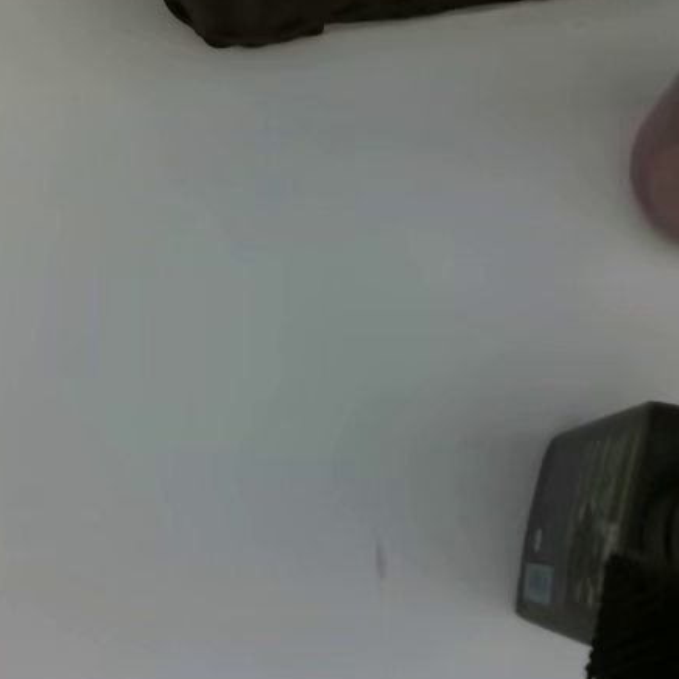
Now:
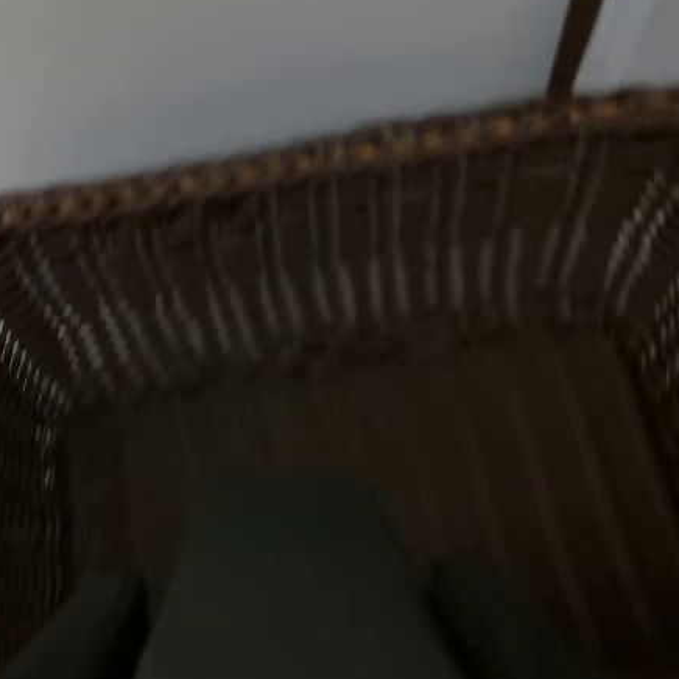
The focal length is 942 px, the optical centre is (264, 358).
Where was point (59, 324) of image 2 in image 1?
out of view
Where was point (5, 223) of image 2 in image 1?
out of view
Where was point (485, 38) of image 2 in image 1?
out of view
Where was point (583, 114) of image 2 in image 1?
out of view
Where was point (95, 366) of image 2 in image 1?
out of view
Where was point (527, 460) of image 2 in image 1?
out of view
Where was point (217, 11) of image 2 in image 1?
out of view
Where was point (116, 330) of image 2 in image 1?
out of view
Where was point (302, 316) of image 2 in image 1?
out of view
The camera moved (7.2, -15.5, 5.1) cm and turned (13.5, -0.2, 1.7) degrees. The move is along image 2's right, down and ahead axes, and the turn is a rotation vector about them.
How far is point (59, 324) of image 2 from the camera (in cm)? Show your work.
Match in image 1: out of view, so can't triangulate
Depth ≈ 35.2 cm
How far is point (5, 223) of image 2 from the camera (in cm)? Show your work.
Match in image 1: out of view, so can't triangulate
Depth ≈ 31.8 cm
